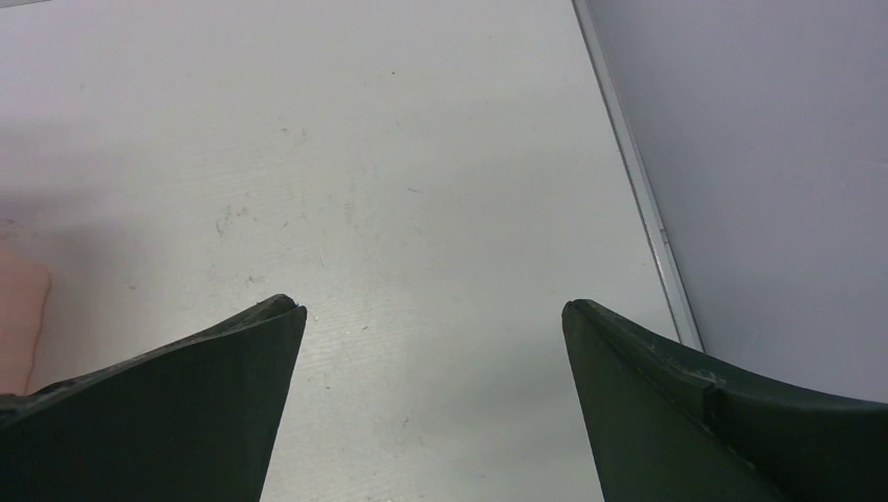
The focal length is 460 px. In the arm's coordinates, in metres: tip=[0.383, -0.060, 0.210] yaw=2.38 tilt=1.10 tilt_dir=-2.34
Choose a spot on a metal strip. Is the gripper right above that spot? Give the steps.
Metal strip: at (634, 178)
Where the gripper would land: (431, 333)
Offset right in the image ≈ 0.170 m
Offset up in the image ≈ 0.130 m
Image right, in the arm's axes = (cos(yaw), sin(yaw)) = (cos(2.38), sin(2.38)) = (-0.724, 0.690)
Image up, in the arm's axes = (-sin(yaw), cos(yaw)) = (-0.690, -0.724)
Move = offset right × image right + offset up × image up = 0.170 × (-0.724, 0.690) + 0.130 × (-0.690, -0.724) = (-0.213, 0.023) m
Target = tip + move = (0.383, -0.060) + (-0.213, 0.023) = (0.170, -0.037) m
Length of the move = √((-0.213)² + 0.023²) = 0.214 m
Lined up (within 0.02 m)? 0.214 ≥ 0.02, so no
